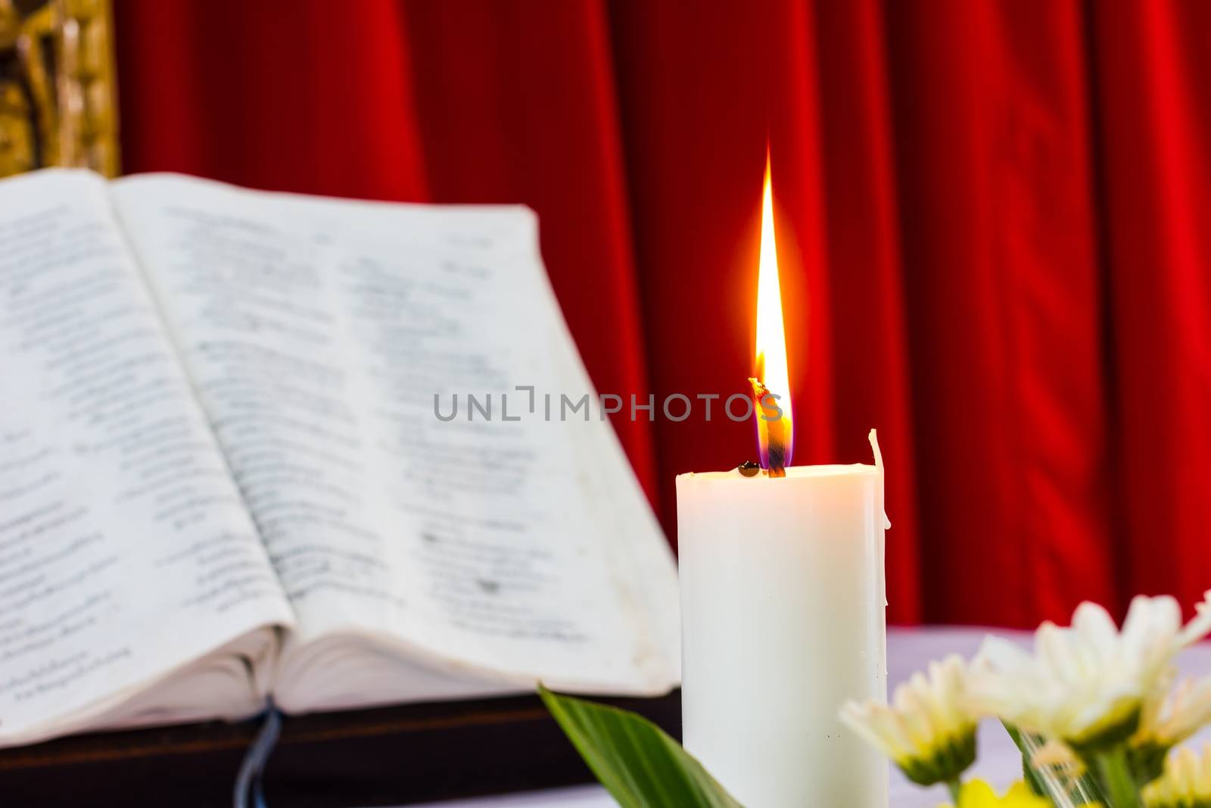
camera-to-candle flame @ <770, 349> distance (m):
0.43
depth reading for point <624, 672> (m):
0.62
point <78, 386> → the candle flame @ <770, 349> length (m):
0.31
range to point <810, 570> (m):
0.41
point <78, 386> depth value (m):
0.64
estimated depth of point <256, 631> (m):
0.57
